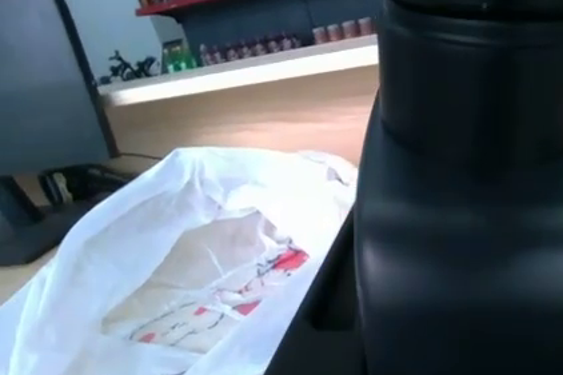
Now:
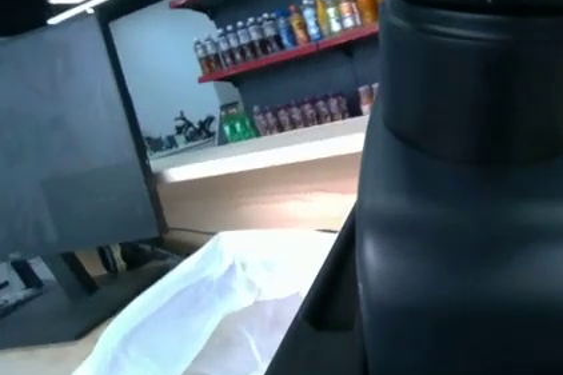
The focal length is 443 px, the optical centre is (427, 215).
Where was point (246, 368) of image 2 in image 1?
[209, 278]
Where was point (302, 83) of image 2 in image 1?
[252, 20]
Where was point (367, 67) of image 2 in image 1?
[323, 8]
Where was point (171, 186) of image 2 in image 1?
[121, 108]
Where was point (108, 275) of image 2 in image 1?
[52, 207]
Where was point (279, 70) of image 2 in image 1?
[226, 5]
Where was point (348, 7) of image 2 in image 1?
out of view
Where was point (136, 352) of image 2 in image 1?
[99, 258]
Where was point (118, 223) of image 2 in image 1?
[62, 144]
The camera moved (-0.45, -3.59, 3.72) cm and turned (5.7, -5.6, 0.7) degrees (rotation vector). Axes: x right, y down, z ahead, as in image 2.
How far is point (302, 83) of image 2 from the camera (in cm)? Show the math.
Same point in image 1: (252, 20)
Lens distortion: small
Corrected for the turn = (252, 20) rotated by (-5.7, 5.6, -0.7) degrees = (304, 78)
Shift in y = 78 - 83 = -5 px, too small to triangulate
Depth ~ 232.8 cm
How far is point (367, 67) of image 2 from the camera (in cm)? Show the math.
Same point in image 1: (323, 8)
Lens distortion: small
Corrected for the turn = (323, 8) rotated by (-5.7, 5.6, -0.7) degrees = (369, 64)
Shift in y = 64 - 67 = -3 px, too small to triangulate
Depth ~ 217.6 cm
